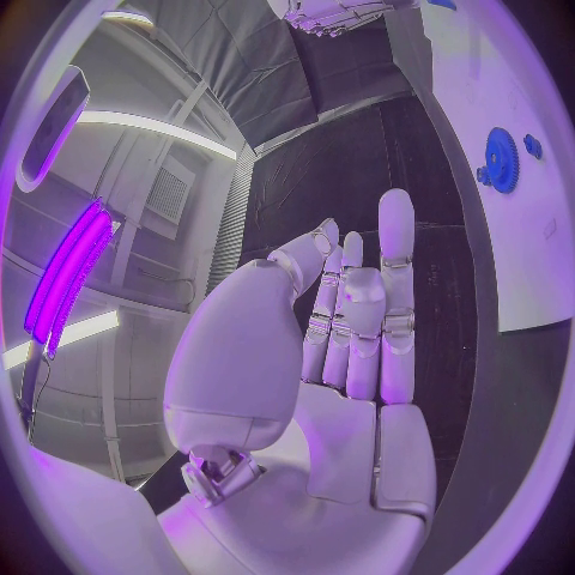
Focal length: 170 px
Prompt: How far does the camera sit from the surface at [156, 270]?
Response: 134 centimeters

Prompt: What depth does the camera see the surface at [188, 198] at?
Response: 156 centimeters

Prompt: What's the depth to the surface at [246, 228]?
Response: 113 centimeters

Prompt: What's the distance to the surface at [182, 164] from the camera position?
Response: 147 centimeters

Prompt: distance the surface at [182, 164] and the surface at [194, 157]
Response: 19 centimeters

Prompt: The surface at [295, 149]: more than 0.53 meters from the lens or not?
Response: Yes

